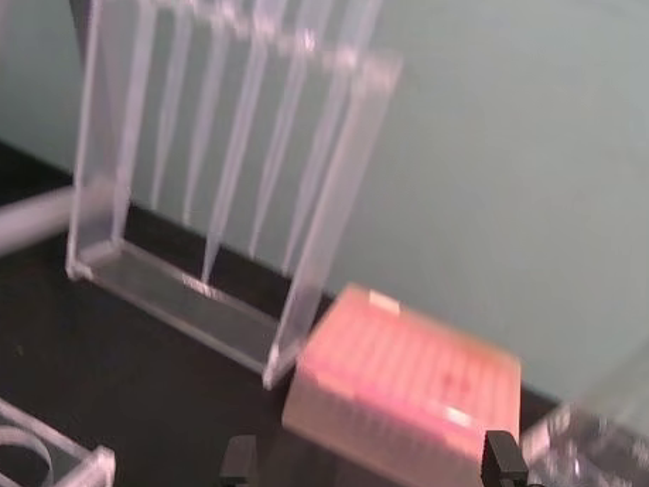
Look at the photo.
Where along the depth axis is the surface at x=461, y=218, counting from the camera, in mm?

That's 668 mm.

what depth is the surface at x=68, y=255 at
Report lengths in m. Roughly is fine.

The depth is 0.37 m.

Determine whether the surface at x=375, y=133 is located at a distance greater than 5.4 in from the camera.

Yes.

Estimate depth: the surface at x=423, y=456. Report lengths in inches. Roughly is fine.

Around 11 in.

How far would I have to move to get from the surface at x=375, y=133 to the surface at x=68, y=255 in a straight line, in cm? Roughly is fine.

About 23 cm.

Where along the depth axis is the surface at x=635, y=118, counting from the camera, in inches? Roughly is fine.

Close to 23 in.

